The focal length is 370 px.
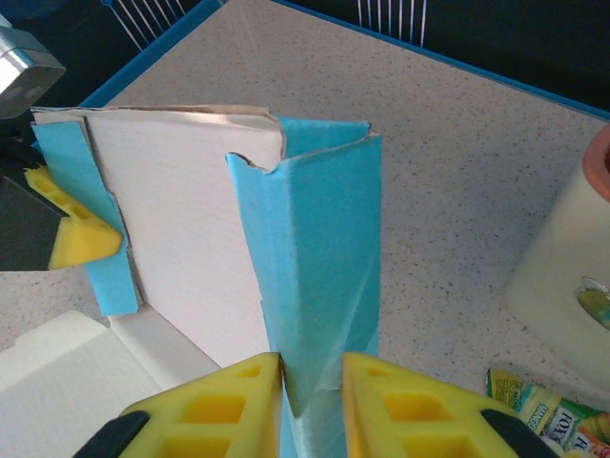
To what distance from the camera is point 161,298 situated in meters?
0.234

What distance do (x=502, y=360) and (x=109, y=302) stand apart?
31.8cm

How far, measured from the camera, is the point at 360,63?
0.527m

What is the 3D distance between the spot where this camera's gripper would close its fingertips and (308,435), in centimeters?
1.9

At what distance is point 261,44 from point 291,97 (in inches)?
5.64

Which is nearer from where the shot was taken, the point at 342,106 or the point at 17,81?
the point at 17,81

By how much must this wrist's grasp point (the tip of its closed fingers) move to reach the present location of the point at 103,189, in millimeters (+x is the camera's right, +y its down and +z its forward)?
(-121, -60, 126)

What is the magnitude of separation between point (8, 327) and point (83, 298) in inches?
4.13

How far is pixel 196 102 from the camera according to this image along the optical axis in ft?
1.872

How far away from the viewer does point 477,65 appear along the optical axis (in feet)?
1.607

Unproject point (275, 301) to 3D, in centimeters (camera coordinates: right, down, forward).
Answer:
(-0.7, 1.5, 8.3)

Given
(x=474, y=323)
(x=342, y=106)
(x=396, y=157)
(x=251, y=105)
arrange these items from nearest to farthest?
(x=474, y=323) < (x=396, y=157) < (x=342, y=106) < (x=251, y=105)

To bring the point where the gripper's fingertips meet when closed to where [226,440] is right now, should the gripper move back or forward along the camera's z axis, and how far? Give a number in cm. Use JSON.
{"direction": "back", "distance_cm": 3.6}

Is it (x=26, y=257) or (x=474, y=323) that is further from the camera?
(x=474, y=323)

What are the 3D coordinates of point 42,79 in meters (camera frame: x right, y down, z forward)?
(-0.143, -0.083, 0.200)

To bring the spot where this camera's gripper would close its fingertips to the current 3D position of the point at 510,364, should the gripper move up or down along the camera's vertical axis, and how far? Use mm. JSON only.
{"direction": "down", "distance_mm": 79}

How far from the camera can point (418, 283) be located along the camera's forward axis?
1.208 ft

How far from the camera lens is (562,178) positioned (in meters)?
0.384

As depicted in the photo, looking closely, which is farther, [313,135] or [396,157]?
[396,157]

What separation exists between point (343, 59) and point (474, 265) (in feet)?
1.152

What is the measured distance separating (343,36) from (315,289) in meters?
0.572

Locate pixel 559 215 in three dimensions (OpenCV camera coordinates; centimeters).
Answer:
(14.3, -1.0, 20.9)

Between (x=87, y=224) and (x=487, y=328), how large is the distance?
32.8 centimetres

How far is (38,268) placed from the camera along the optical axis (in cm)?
21.0

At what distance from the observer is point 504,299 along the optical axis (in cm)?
34.4

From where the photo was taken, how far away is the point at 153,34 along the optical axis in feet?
2.258

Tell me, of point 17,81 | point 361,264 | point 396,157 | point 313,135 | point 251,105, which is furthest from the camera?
point 251,105
